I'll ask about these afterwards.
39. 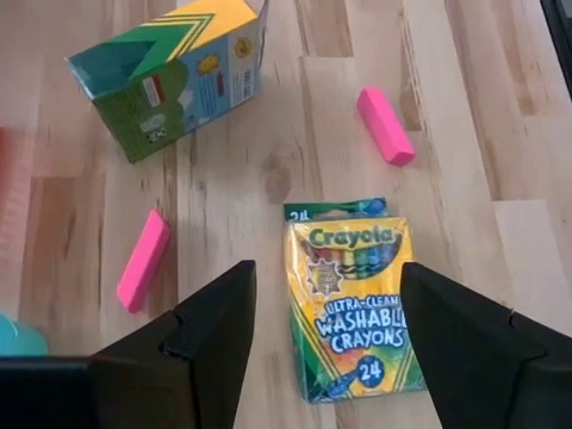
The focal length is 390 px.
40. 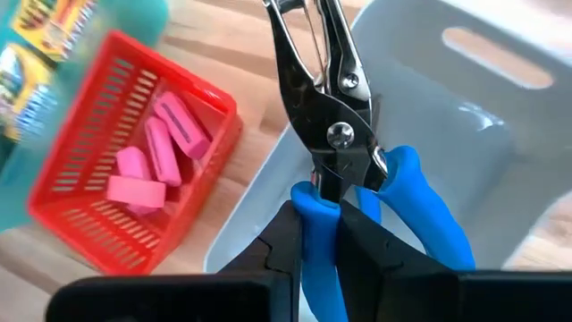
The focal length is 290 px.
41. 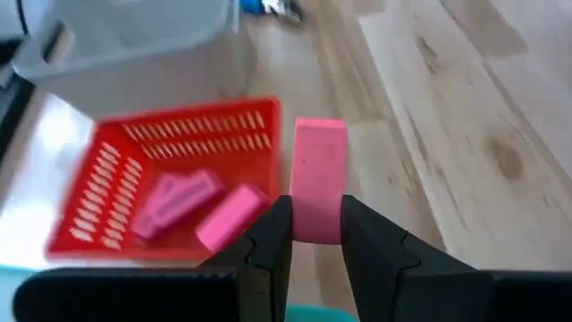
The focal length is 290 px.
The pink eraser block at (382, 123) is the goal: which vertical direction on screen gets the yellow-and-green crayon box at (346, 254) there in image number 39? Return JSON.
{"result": "up"}

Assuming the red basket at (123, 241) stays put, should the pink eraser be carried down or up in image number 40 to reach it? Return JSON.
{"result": "down"}

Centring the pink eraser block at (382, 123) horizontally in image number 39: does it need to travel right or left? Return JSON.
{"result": "left"}

